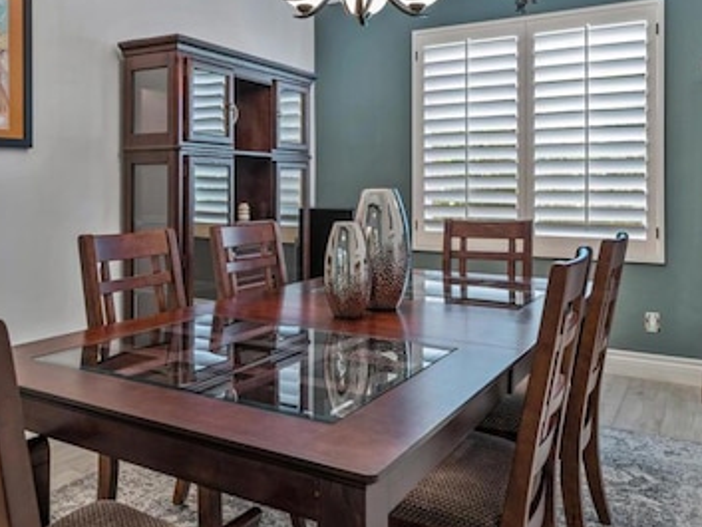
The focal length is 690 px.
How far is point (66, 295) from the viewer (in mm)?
3389

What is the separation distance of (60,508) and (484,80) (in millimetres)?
3539

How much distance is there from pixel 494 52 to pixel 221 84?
1.90 m

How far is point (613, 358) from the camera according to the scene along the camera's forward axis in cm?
446

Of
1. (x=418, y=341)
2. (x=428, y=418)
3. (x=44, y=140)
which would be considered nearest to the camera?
(x=428, y=418)

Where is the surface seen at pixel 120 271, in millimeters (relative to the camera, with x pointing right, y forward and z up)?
(-1208, 3577, -37)

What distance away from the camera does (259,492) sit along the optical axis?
1164 mm

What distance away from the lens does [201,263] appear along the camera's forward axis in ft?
12.5

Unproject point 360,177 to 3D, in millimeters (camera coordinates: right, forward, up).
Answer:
(72, 5212, 657)

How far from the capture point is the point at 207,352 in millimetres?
1707

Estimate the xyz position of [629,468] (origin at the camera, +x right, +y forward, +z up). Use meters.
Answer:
(1.16, 3.01, -0.84)

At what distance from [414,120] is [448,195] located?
0.60 metres

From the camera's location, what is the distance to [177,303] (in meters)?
2.42

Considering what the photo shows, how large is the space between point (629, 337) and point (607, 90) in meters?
1.53

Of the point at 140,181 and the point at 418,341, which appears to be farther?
the point at 140,181

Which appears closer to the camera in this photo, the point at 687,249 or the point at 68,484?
the point at 68,484

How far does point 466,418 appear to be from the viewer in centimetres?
142

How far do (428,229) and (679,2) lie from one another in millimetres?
2099

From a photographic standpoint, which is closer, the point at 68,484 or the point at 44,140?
the point at 68,484

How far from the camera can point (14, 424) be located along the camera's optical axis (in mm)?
829

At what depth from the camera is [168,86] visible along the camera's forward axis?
3454 mm

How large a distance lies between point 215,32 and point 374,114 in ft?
4.52

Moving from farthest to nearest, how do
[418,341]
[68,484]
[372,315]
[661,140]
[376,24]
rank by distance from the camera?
1. [376,24]
2. [661,140]
3. [68,484]
4. [372,315]
5. [418,341]
